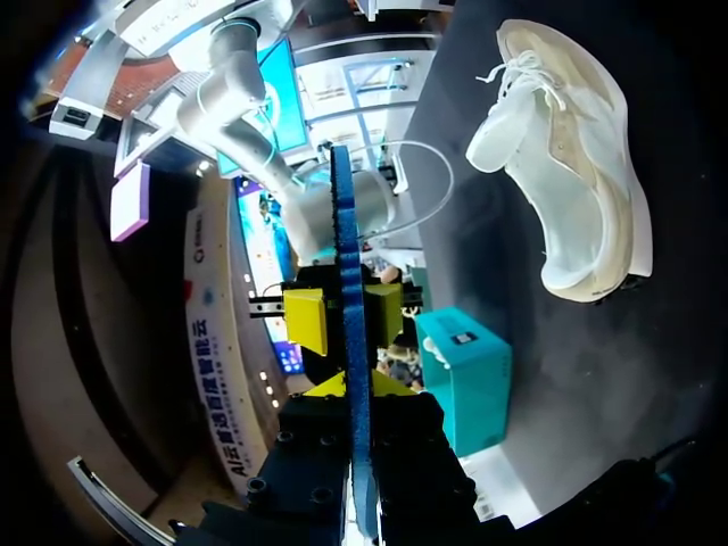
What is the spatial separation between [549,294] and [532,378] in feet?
0.559

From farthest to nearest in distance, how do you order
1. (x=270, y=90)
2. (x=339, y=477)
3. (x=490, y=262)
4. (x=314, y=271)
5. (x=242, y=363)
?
(x=242, y=363)
(x=270, y=90)
(x=490, y=262)
(x=314, y=271)
(x=339, y=477)

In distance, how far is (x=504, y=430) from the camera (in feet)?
1.408

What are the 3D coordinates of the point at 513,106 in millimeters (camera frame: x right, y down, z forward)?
(92, -105, 96)

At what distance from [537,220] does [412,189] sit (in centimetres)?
72.5

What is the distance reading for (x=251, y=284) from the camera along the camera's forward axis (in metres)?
6.068

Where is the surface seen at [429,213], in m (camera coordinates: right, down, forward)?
(0.232, -0.225, 0.789)

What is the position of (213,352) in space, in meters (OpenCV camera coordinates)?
(-3.242, 1.604, 4.352)

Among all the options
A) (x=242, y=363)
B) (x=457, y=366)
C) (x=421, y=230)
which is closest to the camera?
(x=457, y=366)

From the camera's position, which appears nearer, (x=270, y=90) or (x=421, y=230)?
(x=421, y=230)

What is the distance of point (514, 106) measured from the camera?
0.316 ft

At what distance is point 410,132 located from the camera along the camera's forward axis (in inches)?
28.63

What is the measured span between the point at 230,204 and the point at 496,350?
6493mm

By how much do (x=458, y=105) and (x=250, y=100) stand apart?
15.60 inches

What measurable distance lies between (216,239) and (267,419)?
4491 mm

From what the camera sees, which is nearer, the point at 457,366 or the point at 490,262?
the point at 457,366

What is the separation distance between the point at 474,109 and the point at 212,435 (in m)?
6.639

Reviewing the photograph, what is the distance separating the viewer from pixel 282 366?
6391 millimetres

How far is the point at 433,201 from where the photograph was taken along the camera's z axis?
721 millimetres

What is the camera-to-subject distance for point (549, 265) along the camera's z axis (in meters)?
0.150

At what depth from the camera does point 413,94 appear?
2121mm

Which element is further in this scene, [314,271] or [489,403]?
[489,403]

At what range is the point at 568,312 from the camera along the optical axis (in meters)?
0.232
